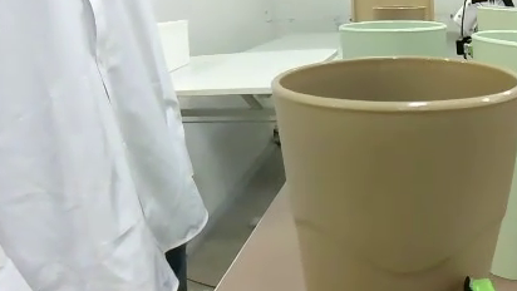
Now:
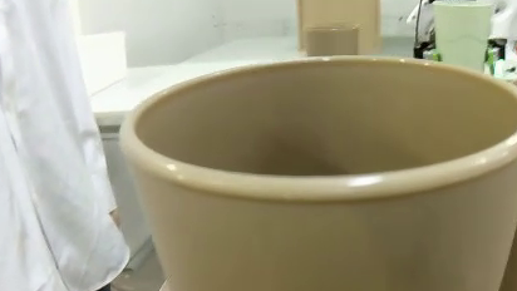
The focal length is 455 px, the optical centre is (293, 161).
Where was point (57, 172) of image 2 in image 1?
[143, 128]
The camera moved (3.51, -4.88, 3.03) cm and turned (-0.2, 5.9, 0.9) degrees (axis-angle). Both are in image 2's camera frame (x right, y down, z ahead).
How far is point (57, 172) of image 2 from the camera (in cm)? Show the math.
Same point in image 1: (143, 128)
Lens distortion: too large to triangulate
Estimated depth ≈ 45.1 cm
